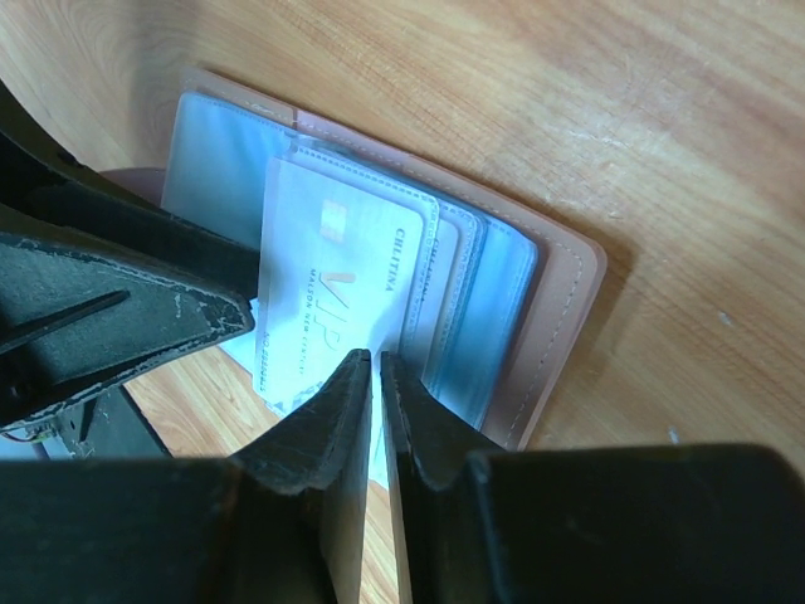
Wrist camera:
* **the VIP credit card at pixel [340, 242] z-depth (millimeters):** 148
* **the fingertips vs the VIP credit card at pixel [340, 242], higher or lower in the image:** lower
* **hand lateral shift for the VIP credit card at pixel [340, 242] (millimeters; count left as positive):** 6
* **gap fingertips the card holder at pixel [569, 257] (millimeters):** 61
